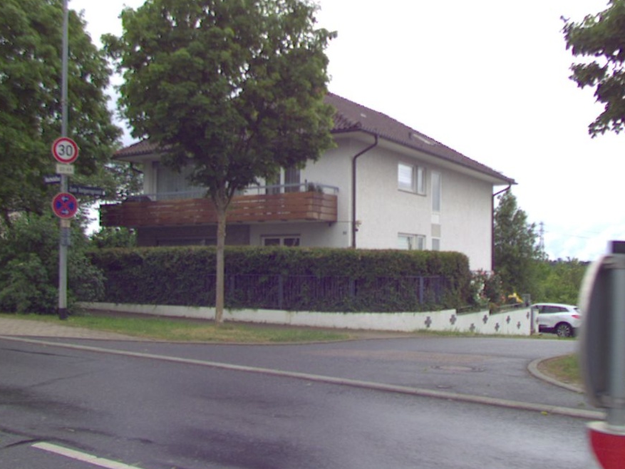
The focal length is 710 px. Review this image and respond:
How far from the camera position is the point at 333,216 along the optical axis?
2468 centimetres

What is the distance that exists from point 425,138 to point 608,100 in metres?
25.4

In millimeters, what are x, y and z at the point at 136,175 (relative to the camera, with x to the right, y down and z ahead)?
(-7907, -2553, 32150)

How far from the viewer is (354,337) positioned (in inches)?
646

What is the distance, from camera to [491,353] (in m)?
13.1

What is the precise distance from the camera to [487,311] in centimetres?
2524

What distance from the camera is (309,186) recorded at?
2362cm

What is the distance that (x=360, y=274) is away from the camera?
19319mm

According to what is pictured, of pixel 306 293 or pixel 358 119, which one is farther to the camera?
pixel 358 119

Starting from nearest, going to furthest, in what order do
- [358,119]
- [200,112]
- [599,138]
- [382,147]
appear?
[599,138] → [200,112] → [382,147] → [358,119]

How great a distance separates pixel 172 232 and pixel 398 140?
9683 mm

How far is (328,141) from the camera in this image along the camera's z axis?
55.2 ft

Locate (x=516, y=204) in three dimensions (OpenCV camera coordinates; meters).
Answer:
(12.61, -1.83, 43.95)

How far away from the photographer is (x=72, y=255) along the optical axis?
18.6 m

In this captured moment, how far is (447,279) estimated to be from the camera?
2129 centimetres

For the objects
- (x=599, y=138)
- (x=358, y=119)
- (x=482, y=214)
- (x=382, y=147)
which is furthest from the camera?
(x=482, y=214)

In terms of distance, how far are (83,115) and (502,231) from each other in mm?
27414

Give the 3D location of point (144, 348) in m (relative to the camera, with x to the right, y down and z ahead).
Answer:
(-2.92, 1.92, 12.33)

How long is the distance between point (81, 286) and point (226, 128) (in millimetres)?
8047

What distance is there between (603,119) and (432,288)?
950 cm

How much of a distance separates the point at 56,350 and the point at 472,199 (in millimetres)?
26398

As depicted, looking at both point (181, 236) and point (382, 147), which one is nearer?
point (382, 147)

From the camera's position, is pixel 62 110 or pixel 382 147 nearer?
pixel 62 110
